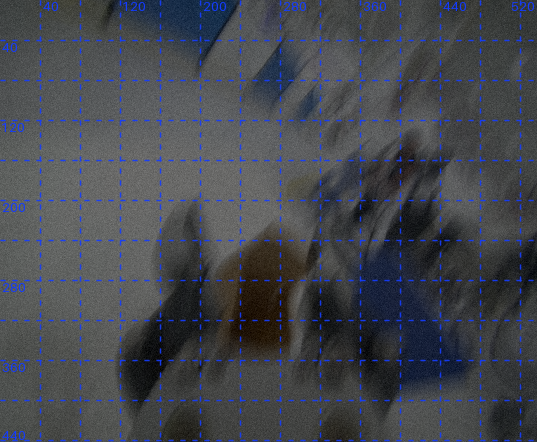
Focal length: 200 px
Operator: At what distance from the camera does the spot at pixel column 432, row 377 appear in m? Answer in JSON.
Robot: {"result_m": 0.79}
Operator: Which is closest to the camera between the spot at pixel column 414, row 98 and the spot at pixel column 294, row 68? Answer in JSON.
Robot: {"result": "spot at pixel column 294, row 68"}
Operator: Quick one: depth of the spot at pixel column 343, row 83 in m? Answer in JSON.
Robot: {"result_m": 5.41}
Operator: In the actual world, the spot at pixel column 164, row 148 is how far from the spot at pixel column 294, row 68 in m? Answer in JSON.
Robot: {"result_m": 5.13}
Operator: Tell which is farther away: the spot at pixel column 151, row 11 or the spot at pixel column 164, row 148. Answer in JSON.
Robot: {"result": "spot at pixel column 151, row 11"}
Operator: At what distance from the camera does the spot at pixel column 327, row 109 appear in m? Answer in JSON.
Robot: {"result_m": 5.76}
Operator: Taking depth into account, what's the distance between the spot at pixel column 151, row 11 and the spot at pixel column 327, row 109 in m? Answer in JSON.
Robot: {"result_m": 4.95}
